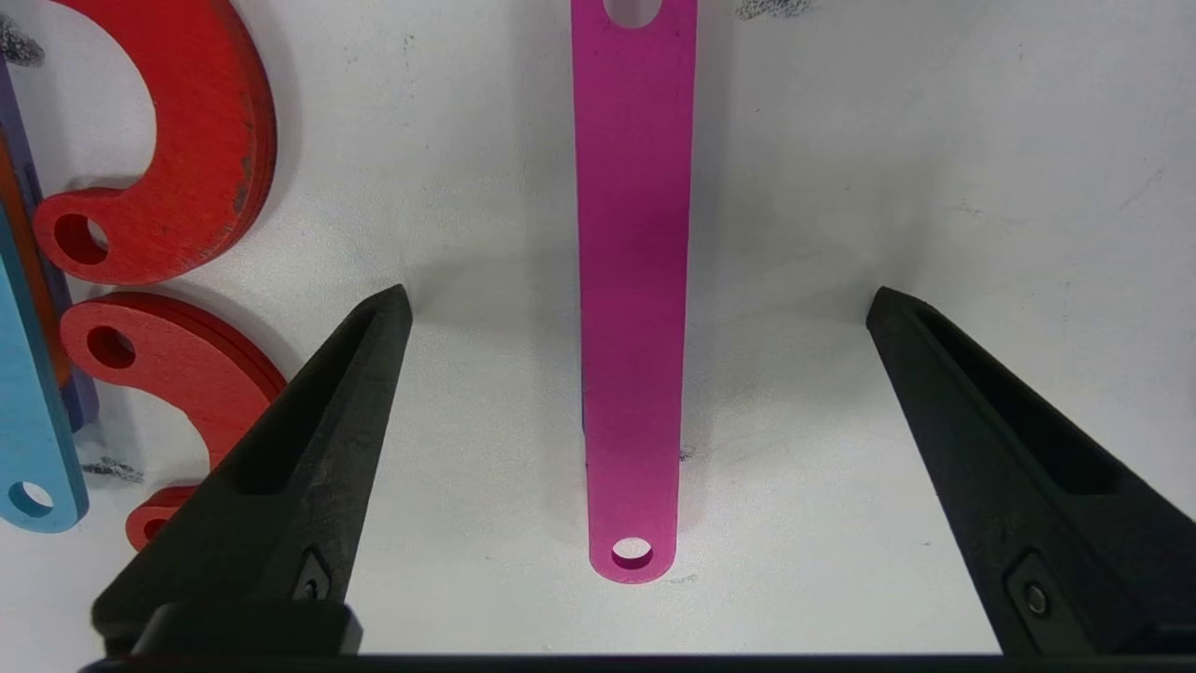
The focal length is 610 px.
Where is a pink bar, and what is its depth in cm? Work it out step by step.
Location: (633, 280)
Edge pixels: (580, 292), (686, 292)
Size in pixels = 686 − 580 = 106 px
Real size ≈ 2.0 cm
Depth = focal length × real size / size in pixels = 610 × 2.0 / 106 = 11.5 cm
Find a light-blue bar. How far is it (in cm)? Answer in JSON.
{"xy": [32, 393], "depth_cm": 12.4}
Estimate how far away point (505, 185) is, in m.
0.117
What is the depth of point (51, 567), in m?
0.159
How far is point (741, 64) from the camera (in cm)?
10.7
